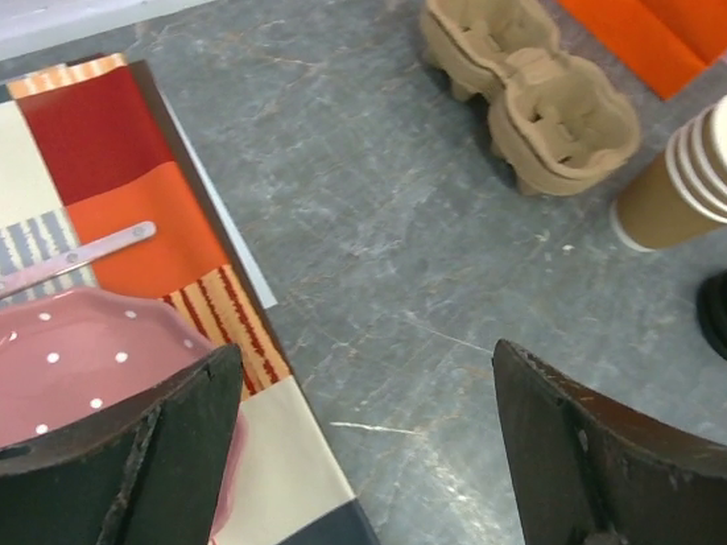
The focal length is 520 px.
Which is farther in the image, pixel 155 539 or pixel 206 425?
pixel 206 425

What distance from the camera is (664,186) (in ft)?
1.269

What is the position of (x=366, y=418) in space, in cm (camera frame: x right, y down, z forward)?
(0.2, 10.5, 36.8)

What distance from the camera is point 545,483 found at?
104 mm

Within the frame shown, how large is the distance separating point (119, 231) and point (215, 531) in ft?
0.696

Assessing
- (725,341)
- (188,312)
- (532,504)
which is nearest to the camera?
(532,504)

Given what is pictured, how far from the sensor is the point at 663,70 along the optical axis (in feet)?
1.708

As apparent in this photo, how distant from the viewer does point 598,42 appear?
550 mm

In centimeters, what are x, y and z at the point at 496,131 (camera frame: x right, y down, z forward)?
(10.8, -11.5, 42.2)

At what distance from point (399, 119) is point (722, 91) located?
0.385 metres

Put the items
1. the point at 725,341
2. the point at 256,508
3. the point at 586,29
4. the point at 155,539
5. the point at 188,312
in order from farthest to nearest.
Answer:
the point at 586,29
the point at 725,341
the point at 188,312
the point at 256,508
the point at 155,539

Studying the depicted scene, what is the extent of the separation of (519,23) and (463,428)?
35.2 centimetres

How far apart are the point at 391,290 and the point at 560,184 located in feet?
0.512

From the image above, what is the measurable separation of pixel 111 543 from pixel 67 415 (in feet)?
0.956

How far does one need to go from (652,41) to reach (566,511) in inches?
21.97

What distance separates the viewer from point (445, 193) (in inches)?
17.57

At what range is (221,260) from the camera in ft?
1.228

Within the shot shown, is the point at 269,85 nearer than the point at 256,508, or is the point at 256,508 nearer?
the point at 256,508

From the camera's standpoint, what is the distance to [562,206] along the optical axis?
467 mm

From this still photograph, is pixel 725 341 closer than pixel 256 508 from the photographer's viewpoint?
No

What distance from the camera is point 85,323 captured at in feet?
1.114

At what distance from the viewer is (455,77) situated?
43.8cm

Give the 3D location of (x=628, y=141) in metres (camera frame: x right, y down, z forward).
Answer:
(0.212, -0.104, 0.410)
